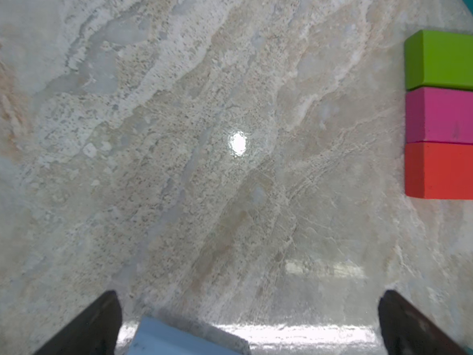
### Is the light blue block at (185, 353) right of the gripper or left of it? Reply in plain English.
The side of the gripper that the light blue block at (185, 353) is on is the left.

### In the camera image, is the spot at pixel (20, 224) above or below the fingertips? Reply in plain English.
The spot at pixel (20, 224) appears above the fingertips in the camera image.

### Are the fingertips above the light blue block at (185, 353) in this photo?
Yes.

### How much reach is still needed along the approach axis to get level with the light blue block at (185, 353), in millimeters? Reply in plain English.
Only counting the approach direction, the light blue block at (185, 353) is forward of the fingertip plane by 7 mm.

